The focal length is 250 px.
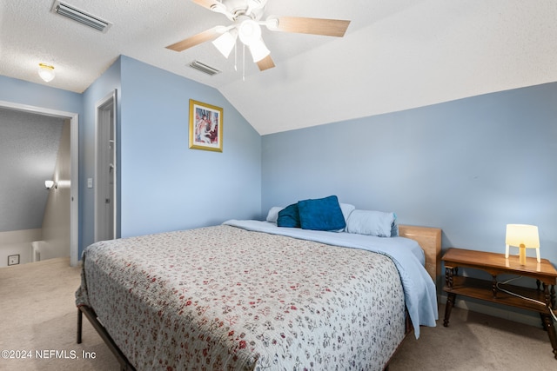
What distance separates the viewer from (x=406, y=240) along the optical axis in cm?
225

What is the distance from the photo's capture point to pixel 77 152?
359cm

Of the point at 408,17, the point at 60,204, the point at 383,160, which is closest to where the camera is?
the point at 408,17

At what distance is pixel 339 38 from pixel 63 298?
12.4ft

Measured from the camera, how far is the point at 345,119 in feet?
10.4

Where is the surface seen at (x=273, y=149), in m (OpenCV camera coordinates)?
(-0.08, -0.59, 3.97)

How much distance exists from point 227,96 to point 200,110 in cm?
51

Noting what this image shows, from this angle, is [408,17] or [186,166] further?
[186,166]

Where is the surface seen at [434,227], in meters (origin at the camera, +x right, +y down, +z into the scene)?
(1.61, 0.43, 2.54)

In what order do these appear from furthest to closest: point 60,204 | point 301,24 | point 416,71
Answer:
point 60,204
point 416,71
point 301,24

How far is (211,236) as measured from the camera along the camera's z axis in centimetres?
228

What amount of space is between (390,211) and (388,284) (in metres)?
1.51

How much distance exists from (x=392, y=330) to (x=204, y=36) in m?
2.27

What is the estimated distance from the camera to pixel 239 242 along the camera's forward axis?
2.04m

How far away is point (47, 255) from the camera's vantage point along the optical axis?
16.5 feet

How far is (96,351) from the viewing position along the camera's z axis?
175 cm

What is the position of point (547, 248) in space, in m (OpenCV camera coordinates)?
(2.20, 0.51, 2.01)

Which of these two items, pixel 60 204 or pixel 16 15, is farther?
pixel 60 204

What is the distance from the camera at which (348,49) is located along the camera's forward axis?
237 cm

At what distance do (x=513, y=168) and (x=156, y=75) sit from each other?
144 inches

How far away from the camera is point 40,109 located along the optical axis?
3215 mm

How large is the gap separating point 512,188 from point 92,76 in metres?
4.63
